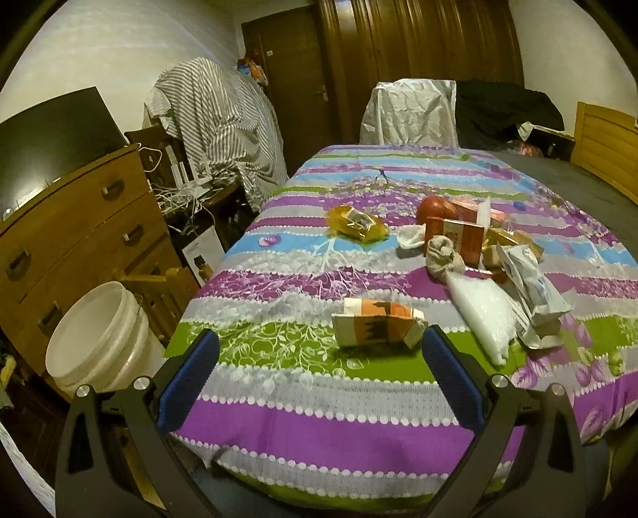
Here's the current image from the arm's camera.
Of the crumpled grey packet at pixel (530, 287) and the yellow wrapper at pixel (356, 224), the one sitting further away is the yellow wrapper.
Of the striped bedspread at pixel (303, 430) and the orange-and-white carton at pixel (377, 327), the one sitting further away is the orange-and-white carton.
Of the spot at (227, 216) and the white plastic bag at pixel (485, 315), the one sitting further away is the spot at (227, 216).
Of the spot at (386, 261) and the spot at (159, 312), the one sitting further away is the spot at (159, 312).
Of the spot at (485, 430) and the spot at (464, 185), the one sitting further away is the spot at (464, 185).
